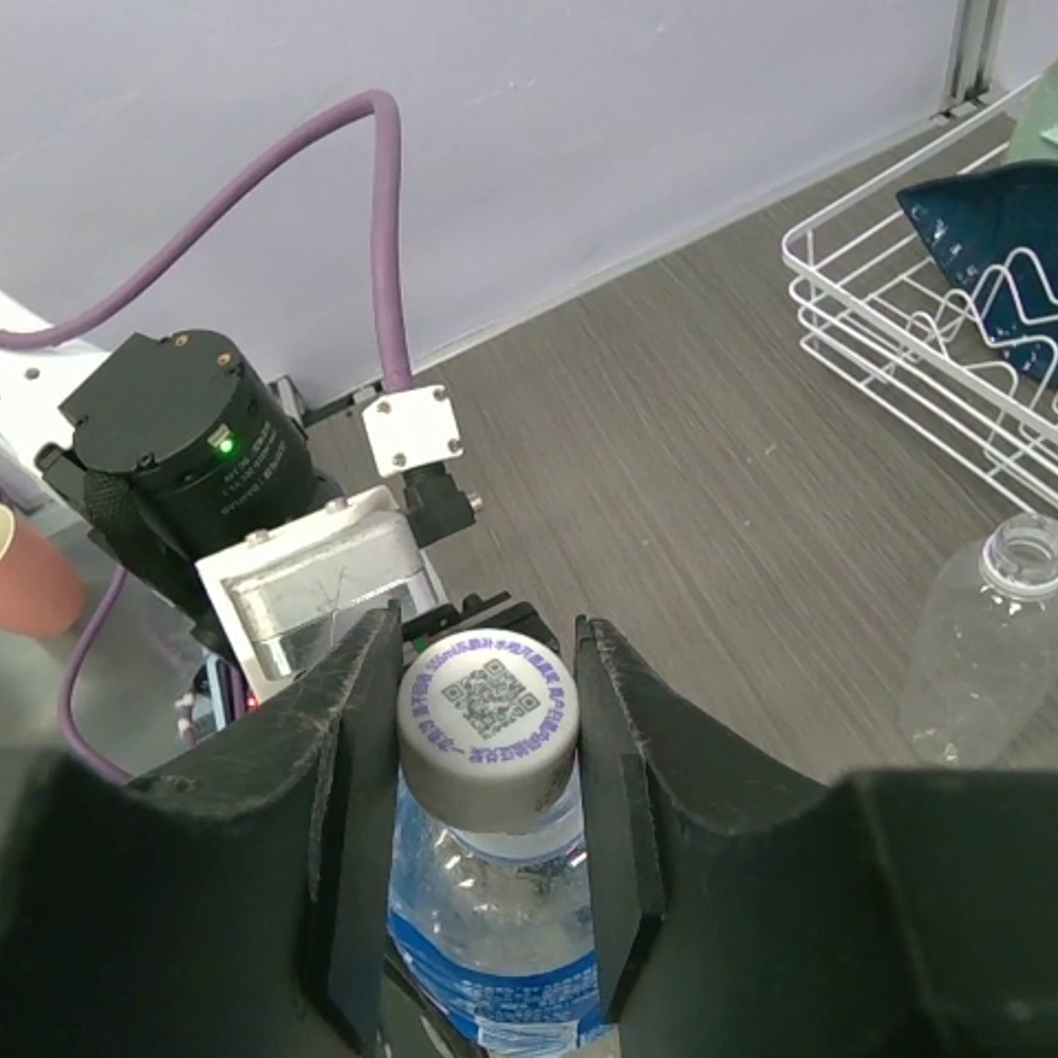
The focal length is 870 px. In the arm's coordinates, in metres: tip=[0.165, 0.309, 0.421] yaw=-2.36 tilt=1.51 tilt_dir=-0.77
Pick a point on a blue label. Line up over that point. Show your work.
Blue label: at (534, 1015)
Where the gripper would land: (692, 988)
Offset right in the picture ≈ -0.009 m
Offset up in the picture ≈ -0.052 m
Picture right, in the arm's axes = (cos(yaw), sin(yaw)) = (cos(-2.36), sin(-2.36)) = (-0.710, -0.704)
Picture up, in the arm's axes = (-sin(yaw), cos(yaw)) = (0.704, -0.710)
Move = offset right × picture right + offset up × picture up = -0.009 × (-0.710, -0.704) + (-0.052) × (0.704, -0.710) = (-0.030, 0.043) m
New position = tip + move = (0.165, 0.309) + (-0.030, 0.043) = (0.135, 0.352) m
Length of the move = √((-0.030)² + 0.043²) = 0.052 m
Already lined up (within 0.02 m)? 0.052 ≥ 0.02, so no
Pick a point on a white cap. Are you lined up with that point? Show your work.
White cap: at (490, 706)
Where the gripper would land: (692, 988)
Offset right in the picture ≈ 0.003 m
Offset up in the picture ≈ -0.020 m, ignoring height (the point only appears above the landing spot because of the viewpoint)
Picture right, in the arm's axes = (cos(yaw), sin(yaw)) = (cos(-2.36), sin(-2.36)) = (-0.710, -0.704)
Picture up, in the arm's axes = (-sin(yaw), cos(yaw)) = (0.704, -0.710)
Move = offset right × picture right + offset up × picture up = 0.003 × (-0.710, -0.704) + (-0.020) × (0.704, -0.710) = (-0.016, 0.012) m
New position = tip + move = (0.165, 0.309) + (-0.016, 0.012) = (0.149, 0.321) m
Length of the move = √((-0.016)² + 0.012²) = 0.02000 m
Lined up (within 0.02 m)? 0.02000 ≥ 0.02, so no
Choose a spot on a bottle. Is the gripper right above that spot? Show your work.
Bottle: at (999, 638)
Where the gripper would land: (692, 988)
Offset right in the picture ≈ 0.156 m
Offset up in the picture ≈ 0.105 m
Picture right, in the arm's axes = (cos(yaw), sin(yaw)) = (cos(-2.36), sin(-2.36)) = (-0.710, -0.704)
Picture up, in the arm's axes = (-sin(yaw), cos(yaw)) = (0.704, -0.710)
Move = offset right × picture right + offset up × picture up = 0.156 × (-0.710, -0.704) + 0.105 × (0.704, -0.710) = (-0.037, -0.184) m
New position = tip + move = (0.165, 0.309) + (-0.037, -0.184) = (0.128, 0.125) m
Length of the move = √((-0.037)² + (-0.184)²) = 0.188 m
Lined up (within 0.02 m)? 0.188 ≥ 0.02, so no
